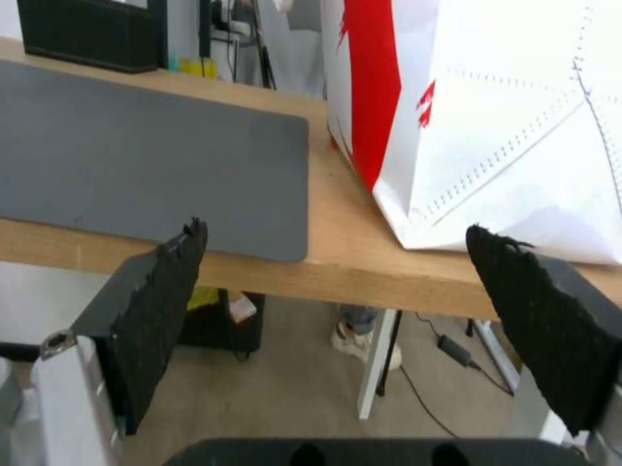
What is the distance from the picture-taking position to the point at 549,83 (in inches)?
7.53

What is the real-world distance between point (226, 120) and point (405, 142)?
0.945 feet

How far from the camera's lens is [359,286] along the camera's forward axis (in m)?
0.192

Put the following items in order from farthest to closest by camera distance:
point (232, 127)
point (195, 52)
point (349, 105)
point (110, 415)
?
point (195, 52) → point (232, 127) → point (349, 105) → point (110, 415)

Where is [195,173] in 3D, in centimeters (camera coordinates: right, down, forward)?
(-9.9, -4.0, 26.9)

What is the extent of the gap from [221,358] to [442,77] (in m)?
1.073

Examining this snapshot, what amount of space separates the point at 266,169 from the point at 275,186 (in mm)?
35

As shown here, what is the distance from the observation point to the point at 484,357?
54.38 inches

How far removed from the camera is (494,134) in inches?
7.83

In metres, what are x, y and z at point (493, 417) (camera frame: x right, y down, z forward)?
(0.672, 0.505, 1.160)

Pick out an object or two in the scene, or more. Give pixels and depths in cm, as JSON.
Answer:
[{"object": "bag", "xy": [493, 129], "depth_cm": 19.8}]

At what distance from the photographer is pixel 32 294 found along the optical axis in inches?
38.93

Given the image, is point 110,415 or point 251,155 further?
point 251,155

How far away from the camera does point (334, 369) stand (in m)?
1.172

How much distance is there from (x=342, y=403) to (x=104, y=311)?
108.8cm

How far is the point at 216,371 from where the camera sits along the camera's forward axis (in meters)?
1.062

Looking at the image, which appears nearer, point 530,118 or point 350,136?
point 530,118

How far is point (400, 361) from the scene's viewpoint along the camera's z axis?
121.8 cm
